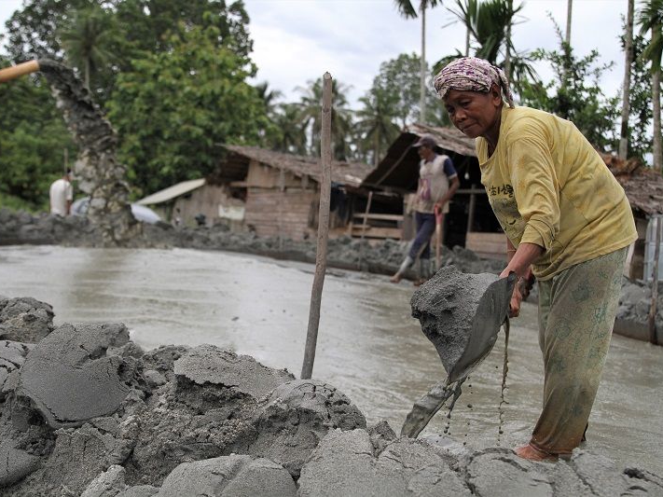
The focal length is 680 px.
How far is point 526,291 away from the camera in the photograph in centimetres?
292

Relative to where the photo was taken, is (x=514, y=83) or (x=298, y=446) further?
(x=514, y=83)

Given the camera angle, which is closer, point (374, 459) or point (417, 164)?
point (374, 459)

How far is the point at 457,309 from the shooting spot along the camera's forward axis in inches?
89.7

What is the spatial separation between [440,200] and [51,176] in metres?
23.9

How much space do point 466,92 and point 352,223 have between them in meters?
18.6

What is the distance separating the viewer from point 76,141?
15.5m

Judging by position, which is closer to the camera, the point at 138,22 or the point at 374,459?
the point at 374,459

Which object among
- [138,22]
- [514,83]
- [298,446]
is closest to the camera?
[298,446]

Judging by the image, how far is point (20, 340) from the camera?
3.62 metres

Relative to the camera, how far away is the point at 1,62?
2757 cm

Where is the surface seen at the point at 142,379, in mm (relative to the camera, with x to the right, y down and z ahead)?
(-843, 581, 3014)

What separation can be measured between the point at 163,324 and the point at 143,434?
3.32 meters

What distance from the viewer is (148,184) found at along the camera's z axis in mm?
29909

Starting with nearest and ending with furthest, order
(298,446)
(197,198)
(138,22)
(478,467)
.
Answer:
(478,467)
(298,446)
(197,198)
(138,22)

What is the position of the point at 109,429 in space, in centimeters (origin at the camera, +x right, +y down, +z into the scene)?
(-85, 70, 260)

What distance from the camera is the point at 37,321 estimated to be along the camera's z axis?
3.88m

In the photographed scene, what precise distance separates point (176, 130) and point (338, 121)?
11321mm

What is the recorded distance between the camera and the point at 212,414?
2.64 m

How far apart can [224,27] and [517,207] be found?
113ft

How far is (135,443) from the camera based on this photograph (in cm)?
254

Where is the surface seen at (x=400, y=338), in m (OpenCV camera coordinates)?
(0.59, 0.78, 5.87)

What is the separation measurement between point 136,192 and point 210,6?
12.0 meters
